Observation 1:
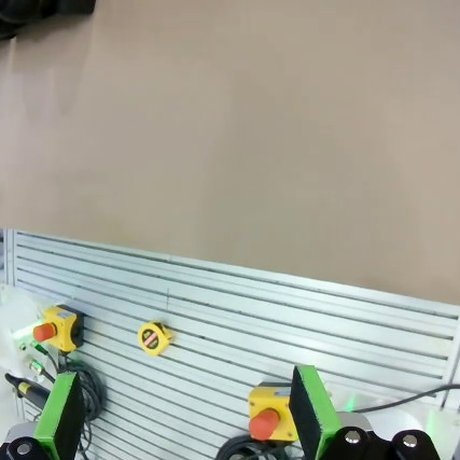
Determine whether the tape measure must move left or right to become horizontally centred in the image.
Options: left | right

right

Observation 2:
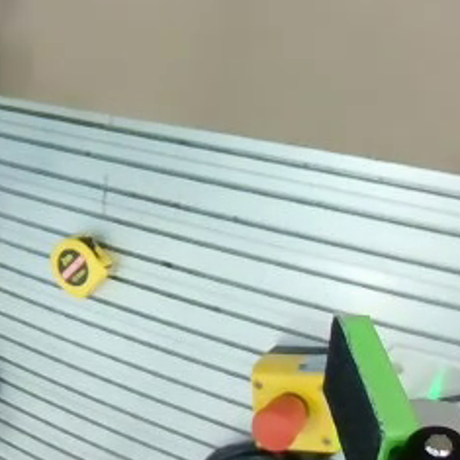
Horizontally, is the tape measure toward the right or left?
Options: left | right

left

